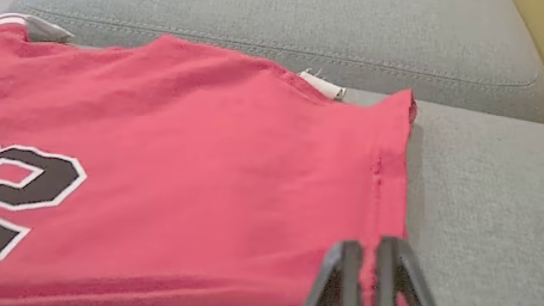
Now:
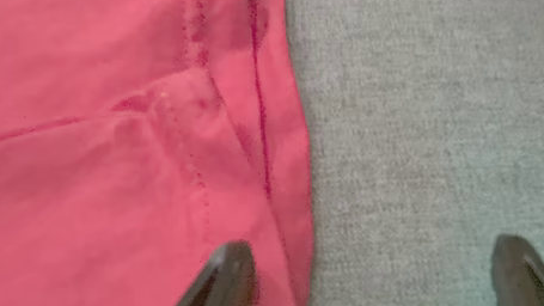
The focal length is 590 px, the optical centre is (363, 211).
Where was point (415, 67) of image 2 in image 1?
out of view
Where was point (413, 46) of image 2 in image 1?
out of view
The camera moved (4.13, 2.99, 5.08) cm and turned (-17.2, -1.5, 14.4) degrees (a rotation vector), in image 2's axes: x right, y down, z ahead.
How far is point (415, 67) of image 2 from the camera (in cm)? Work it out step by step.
In image 1: out of view, so can't triangulate
Depth ≈ 15.0 cm
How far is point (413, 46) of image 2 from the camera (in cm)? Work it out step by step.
In image 1: out of view, so can't triangulate
Depth ≈ 15.4 cm
